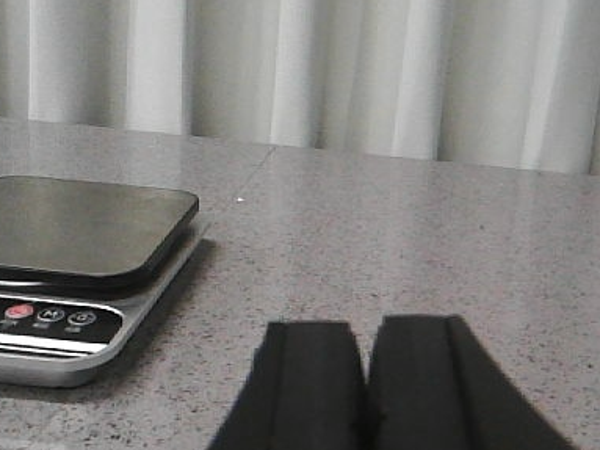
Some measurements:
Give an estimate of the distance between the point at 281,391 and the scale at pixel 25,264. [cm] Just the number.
32.7
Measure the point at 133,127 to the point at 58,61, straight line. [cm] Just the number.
10.3
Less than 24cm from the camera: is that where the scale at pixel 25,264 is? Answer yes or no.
no
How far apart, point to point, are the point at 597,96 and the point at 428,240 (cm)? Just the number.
32.9
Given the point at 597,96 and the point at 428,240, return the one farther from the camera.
point at 597,96
